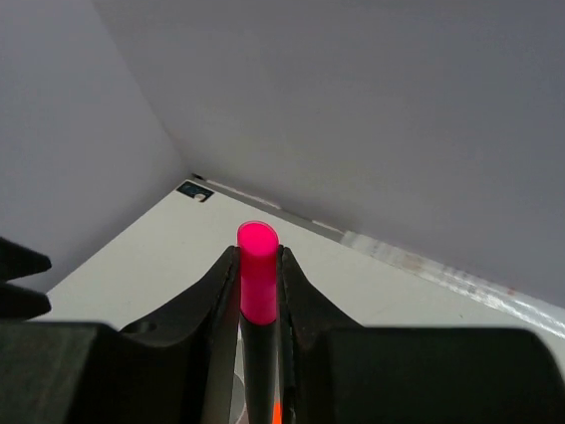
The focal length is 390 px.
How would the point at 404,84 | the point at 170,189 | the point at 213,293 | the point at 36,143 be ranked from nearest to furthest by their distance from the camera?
the point at 213,293
the point at 404,84
the point at 36,143
the point at 170,189

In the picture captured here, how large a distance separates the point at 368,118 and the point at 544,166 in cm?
17.5

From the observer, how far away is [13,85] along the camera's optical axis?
63.6cm

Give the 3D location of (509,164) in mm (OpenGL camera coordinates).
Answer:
(204, 43, -352)

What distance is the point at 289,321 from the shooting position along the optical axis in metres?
0.081

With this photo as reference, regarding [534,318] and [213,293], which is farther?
[534,318]

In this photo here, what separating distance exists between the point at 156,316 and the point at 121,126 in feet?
2.559

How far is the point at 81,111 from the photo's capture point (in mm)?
719

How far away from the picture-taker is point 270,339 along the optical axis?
0.159 metres

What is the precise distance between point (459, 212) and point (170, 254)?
1.558ft

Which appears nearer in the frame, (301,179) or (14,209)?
(301,179)

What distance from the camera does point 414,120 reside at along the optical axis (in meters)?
0.392

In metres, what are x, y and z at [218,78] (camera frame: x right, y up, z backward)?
(-0.095, 0.199, -0.578)

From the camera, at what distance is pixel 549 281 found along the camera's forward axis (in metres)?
0.409

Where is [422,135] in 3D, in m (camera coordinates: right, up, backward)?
(0.141, 0.077, -0.397)

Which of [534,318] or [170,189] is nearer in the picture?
[534,318]

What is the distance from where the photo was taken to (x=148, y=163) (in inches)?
33.12

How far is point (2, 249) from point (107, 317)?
0.310 m

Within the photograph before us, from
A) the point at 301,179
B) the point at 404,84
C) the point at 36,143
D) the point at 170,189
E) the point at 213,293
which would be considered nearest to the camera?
the point at 213,293

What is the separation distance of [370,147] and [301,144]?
0.121 metres

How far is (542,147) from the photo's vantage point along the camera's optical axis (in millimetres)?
322

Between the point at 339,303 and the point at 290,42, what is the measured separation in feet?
1.051

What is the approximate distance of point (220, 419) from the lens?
8.7 centimetres
